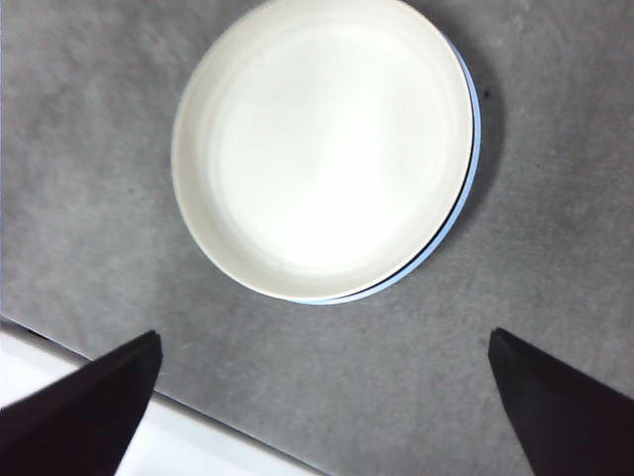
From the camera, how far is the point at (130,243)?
about 387 millimetres
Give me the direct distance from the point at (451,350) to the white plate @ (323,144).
about 160 millimetres
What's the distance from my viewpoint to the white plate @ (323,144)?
about 312 millimetres
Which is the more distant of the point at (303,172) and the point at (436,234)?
the point at (303,172)
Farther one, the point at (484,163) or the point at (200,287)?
the point at (200,287)
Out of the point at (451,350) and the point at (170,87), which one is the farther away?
the point at (170,87)
